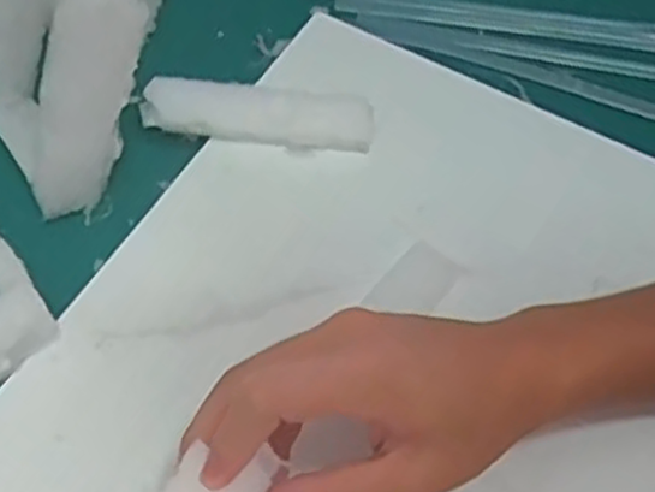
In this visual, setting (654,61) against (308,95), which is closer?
(308,95)

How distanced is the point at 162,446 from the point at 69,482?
0.042 meters

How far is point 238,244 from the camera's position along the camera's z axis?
43.1 cm

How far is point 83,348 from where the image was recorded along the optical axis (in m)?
0.396

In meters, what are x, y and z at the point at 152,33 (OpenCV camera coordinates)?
(-0.103, -0.124, 0.519)

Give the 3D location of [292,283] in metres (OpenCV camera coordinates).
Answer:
(-0.017, 0.018, 0.421)

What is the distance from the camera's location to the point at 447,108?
486 millimetres

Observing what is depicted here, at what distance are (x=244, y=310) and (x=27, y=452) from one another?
11.6 cm

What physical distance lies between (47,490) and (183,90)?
216 millimetres

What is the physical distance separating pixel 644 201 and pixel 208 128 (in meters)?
0.231

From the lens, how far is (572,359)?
1.099ft

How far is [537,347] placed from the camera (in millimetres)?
340

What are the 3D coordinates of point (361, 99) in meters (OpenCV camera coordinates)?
(0.018, -0.078, 0.476)

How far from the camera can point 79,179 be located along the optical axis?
437 mm

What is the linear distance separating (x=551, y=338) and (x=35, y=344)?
0.741ft

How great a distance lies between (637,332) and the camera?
1.119 ft

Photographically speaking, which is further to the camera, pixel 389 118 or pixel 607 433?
pixel 389 118

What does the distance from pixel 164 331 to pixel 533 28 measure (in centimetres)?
29.4

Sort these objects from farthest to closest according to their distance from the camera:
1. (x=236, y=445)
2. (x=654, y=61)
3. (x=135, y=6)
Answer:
1. (x=654, y=61)
2. (x=135, y=6)
3. (x=236, y=445)

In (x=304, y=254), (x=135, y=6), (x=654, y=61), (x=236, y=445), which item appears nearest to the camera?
(x=236, y=445)

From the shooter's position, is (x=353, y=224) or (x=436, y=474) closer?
(x=436, y=474)

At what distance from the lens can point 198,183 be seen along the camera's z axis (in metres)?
0.453

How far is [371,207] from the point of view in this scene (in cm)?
44.8
